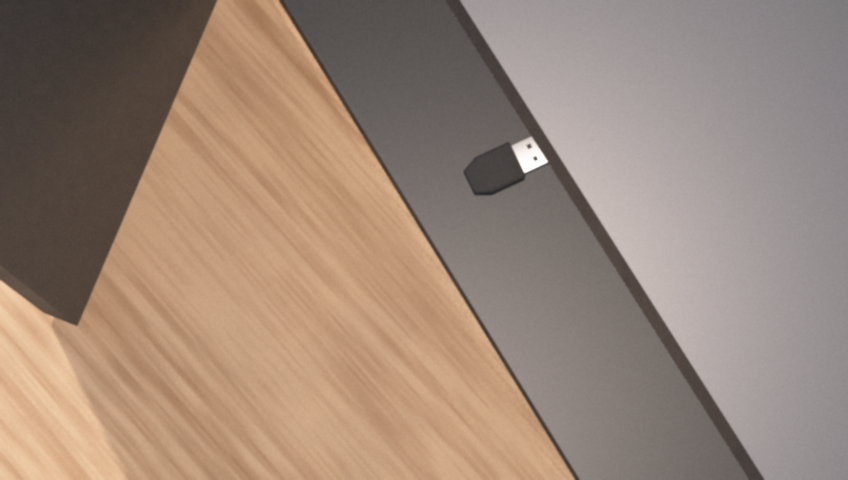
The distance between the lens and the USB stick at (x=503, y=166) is 71.8 cm.
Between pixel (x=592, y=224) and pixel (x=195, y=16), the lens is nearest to pixel (x=592, y=224).
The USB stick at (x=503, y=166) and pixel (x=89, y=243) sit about 15.7 cm from each other.
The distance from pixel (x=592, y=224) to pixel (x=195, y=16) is 33.9 cm.
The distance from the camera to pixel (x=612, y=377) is 71.2 cm.
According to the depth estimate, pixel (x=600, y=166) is 40.9 cm from the camera.
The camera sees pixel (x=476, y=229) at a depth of 72.2 cm.
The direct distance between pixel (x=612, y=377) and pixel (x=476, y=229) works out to 7.6 cm.
